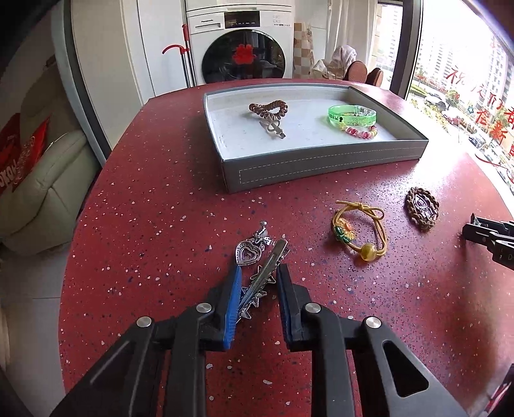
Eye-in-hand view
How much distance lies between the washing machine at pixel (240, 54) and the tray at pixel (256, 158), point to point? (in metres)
I get 1.13 metres.
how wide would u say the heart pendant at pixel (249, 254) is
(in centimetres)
Close to 2 centimetres.
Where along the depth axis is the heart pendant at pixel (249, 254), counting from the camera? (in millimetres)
Estimated at 137 millimetres.
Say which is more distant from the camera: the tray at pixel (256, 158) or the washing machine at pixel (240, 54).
The washing machine lies farther out.
